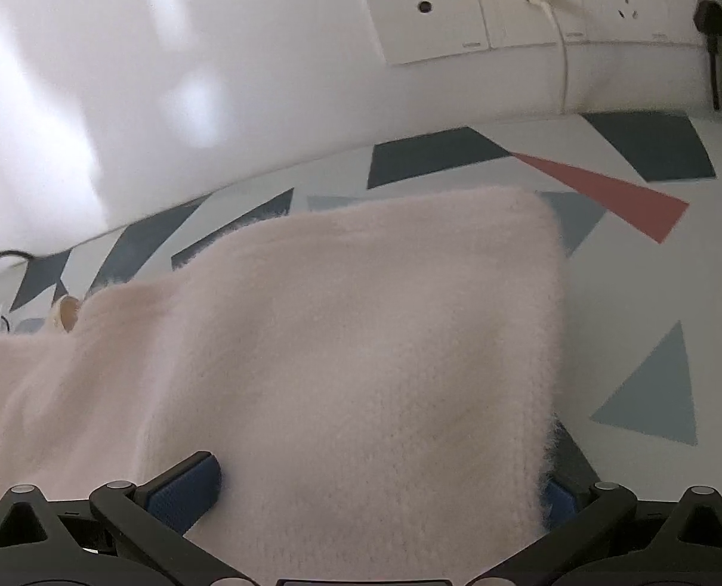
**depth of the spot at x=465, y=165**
31.1 cm

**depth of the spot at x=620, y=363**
16.5 cm

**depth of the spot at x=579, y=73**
31.8 cm

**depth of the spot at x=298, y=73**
34.1 cm

